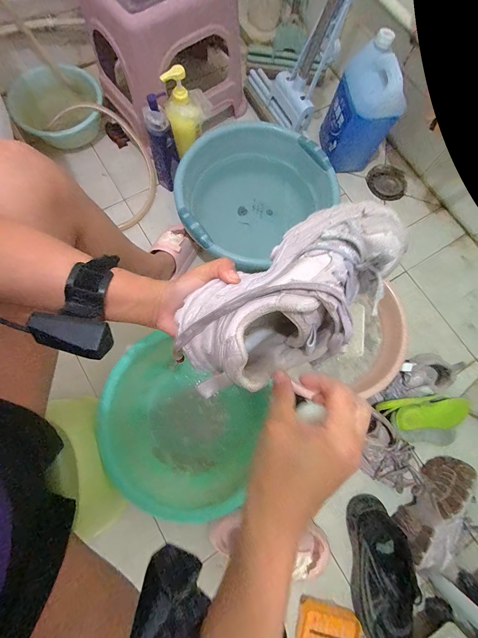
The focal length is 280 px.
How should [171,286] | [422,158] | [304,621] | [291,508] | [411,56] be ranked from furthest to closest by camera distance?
[422,158], [411,56], [304,621], [171,286], [291,508]

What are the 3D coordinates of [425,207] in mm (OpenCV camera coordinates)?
(537, -321, 796)

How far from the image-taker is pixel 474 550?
2.049ft

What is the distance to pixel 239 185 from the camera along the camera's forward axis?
28.61 inches

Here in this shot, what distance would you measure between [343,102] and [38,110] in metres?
0.804

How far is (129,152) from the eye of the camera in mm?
778

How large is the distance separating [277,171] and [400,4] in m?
0.427

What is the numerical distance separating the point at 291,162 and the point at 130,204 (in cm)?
44.1

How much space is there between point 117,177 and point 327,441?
842 mm

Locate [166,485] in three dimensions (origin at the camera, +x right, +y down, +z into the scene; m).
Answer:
(-0.155, 0.356, 0.591)

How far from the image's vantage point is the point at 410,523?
59.0 centimetres

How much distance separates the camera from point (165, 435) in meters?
0.643

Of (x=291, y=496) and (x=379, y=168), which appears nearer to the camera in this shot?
(x=291, y=496)

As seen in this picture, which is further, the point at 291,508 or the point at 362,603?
the point at 362,603

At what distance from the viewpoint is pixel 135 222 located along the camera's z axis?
74.5 centimetres

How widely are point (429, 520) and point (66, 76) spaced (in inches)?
52.28

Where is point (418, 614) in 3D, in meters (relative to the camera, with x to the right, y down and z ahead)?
(0.375, 0.616, 0.578)

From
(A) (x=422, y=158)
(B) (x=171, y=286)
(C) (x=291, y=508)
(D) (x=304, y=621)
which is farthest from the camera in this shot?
(A) (x=422, y=158)

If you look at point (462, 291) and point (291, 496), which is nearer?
point (291, 496)

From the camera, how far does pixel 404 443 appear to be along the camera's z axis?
0.588m

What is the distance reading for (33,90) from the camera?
70.9 cm

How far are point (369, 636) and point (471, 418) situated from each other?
501 mm

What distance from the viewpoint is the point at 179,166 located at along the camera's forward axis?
2.049 ft
